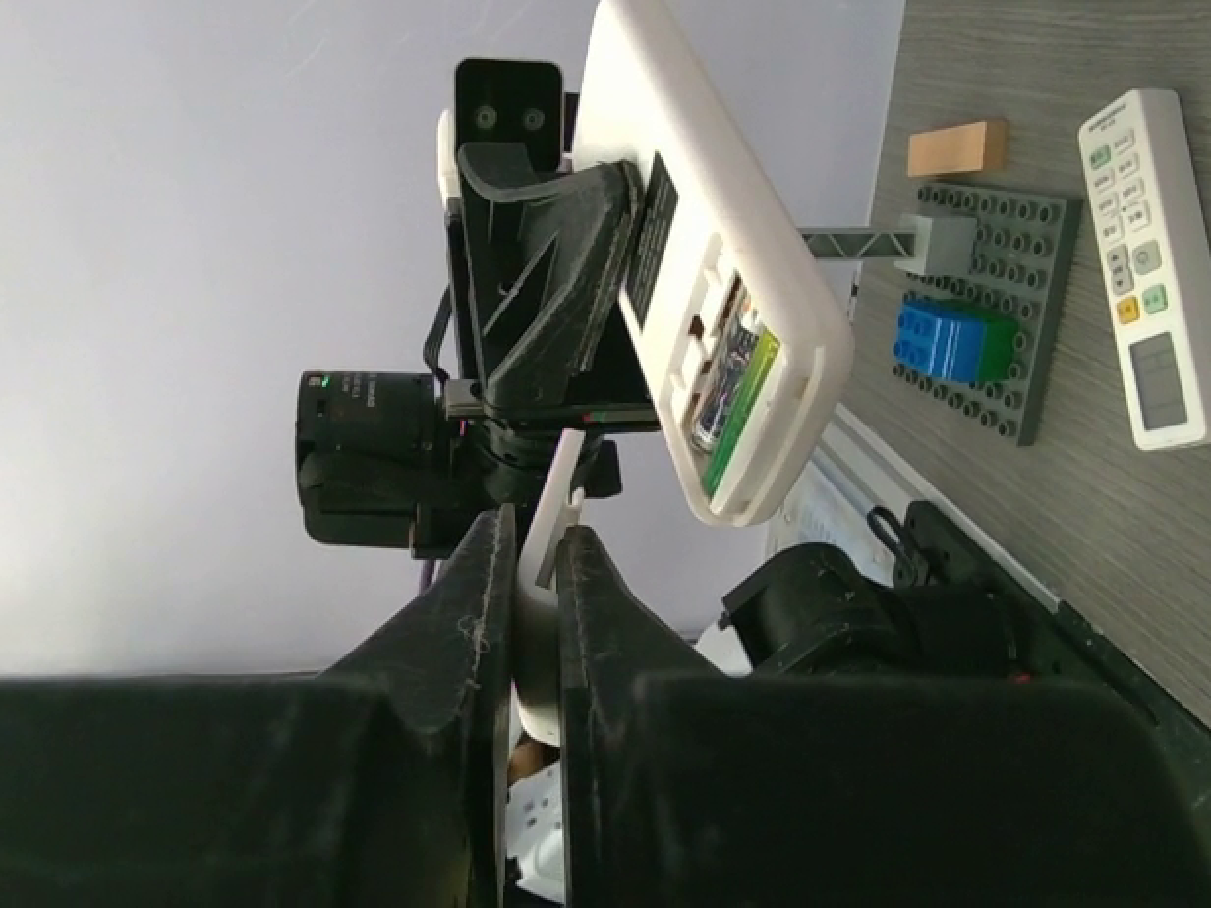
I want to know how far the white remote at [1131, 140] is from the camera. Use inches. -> 13.9
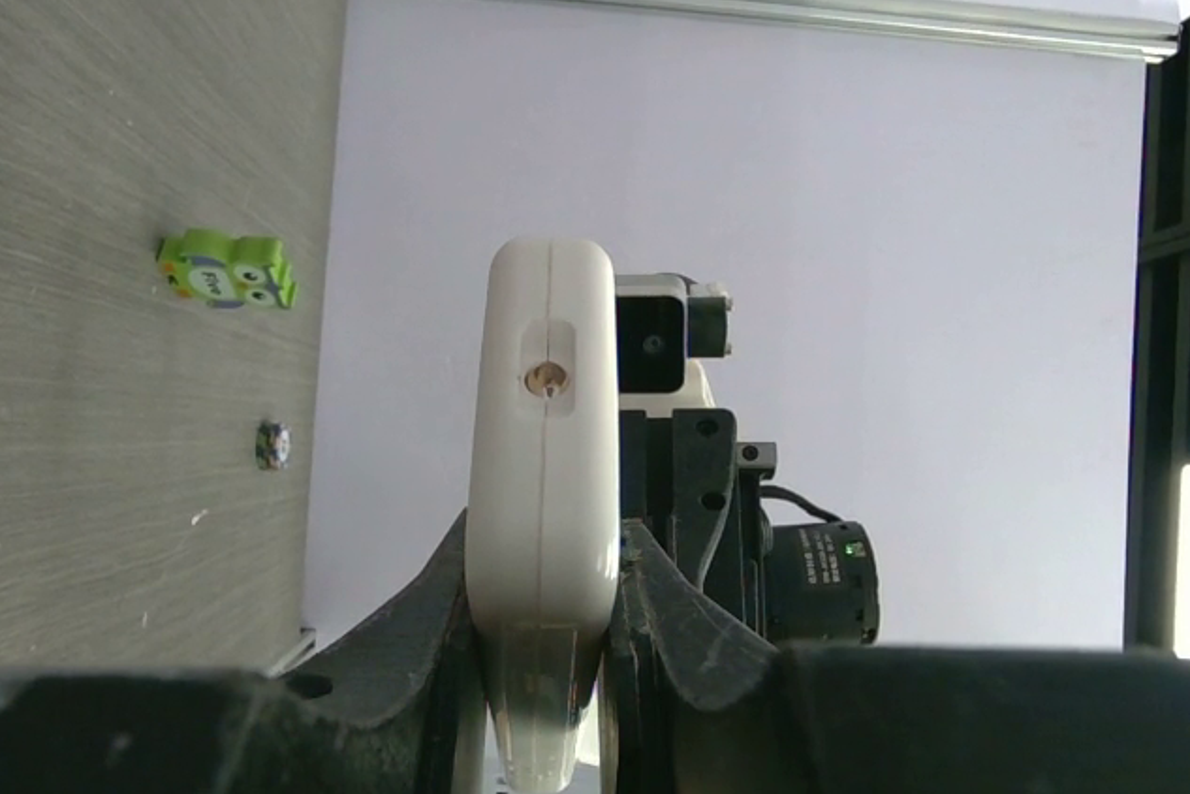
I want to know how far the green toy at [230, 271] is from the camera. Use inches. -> 18.6
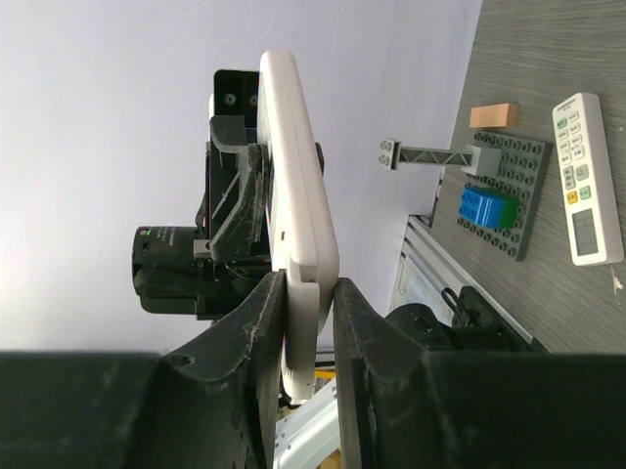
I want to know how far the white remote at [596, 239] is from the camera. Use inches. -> 13.6
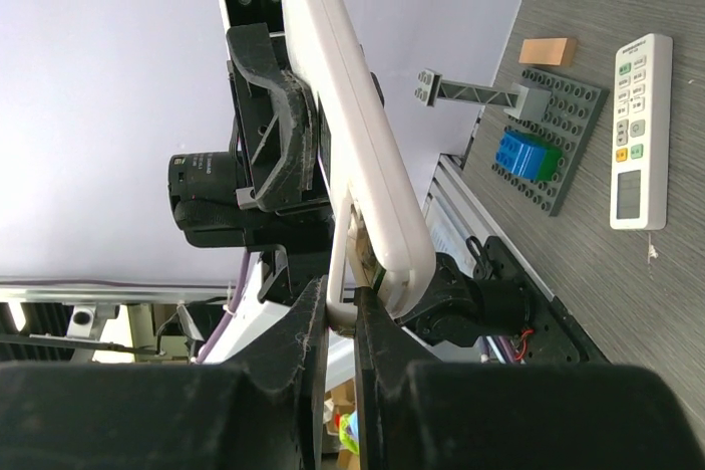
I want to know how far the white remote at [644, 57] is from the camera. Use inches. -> 12.9
